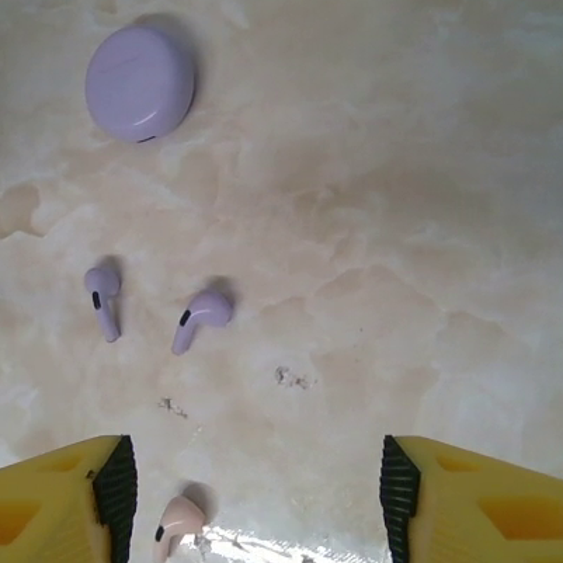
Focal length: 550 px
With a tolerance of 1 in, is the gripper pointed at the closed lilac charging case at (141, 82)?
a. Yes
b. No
b
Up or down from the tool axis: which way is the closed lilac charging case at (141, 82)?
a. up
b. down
a
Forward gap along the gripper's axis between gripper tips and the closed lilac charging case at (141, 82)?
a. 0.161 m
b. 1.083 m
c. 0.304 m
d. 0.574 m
a
